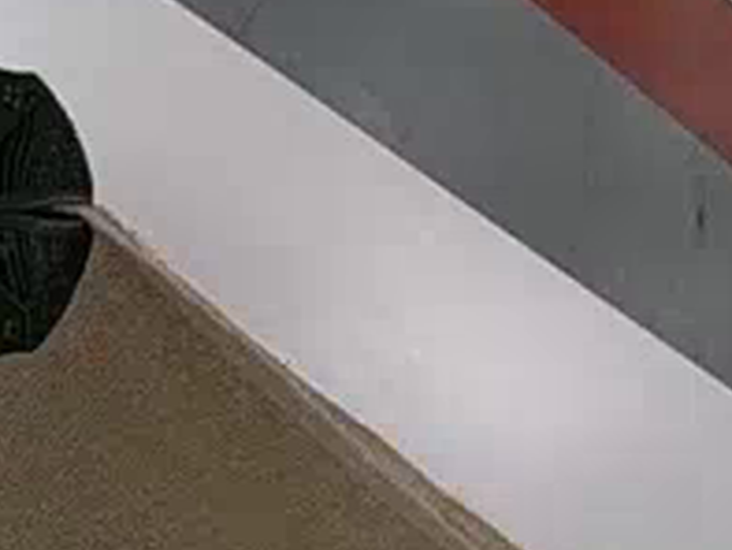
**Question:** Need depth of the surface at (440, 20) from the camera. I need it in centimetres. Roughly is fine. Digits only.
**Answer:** 180

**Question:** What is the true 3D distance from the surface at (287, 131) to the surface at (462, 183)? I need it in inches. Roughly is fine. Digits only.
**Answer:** 50

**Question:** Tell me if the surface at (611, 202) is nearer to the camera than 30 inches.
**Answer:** nope

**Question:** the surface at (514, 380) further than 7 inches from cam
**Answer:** yep

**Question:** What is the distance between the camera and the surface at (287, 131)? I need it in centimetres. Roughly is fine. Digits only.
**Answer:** 38

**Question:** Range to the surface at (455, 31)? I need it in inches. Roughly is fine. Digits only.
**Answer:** 71

